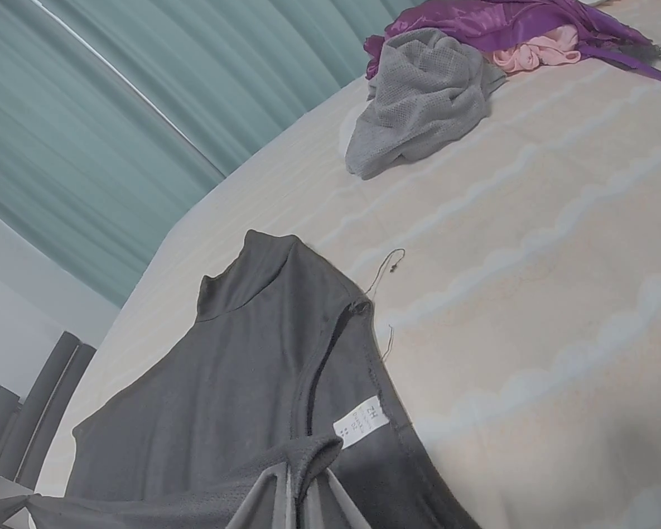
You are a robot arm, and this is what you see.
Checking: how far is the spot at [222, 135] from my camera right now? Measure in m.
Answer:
1.457
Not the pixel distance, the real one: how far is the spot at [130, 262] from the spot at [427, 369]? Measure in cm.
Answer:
240.0
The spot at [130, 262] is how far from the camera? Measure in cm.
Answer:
193.8
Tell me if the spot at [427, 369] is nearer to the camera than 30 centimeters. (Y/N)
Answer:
Y
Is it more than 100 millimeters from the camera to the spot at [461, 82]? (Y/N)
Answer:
Y
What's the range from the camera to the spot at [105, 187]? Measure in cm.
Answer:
155.8
